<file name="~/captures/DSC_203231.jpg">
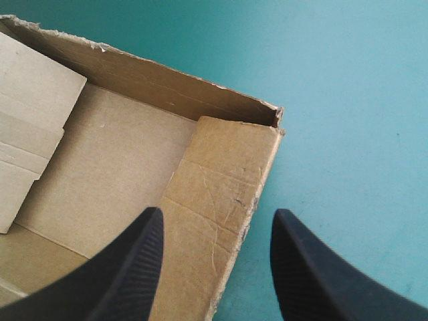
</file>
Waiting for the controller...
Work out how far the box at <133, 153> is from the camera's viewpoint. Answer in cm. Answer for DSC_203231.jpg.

34.4

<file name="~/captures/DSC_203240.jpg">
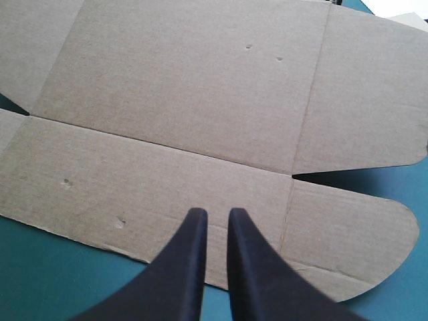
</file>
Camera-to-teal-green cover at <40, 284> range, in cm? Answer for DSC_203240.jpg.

25.9

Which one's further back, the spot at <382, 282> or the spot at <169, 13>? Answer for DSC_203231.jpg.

spot at <169, 13>

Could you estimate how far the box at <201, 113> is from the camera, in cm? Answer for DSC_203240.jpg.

31.0

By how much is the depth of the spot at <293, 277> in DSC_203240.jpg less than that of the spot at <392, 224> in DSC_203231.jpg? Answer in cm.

24.1

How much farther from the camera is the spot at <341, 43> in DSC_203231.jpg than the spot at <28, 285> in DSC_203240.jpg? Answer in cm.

10.1

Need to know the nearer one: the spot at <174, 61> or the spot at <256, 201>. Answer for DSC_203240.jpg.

spot at <256, 201>

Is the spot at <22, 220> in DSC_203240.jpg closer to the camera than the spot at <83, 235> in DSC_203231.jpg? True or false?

true

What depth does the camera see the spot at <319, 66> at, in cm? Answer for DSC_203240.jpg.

30.7

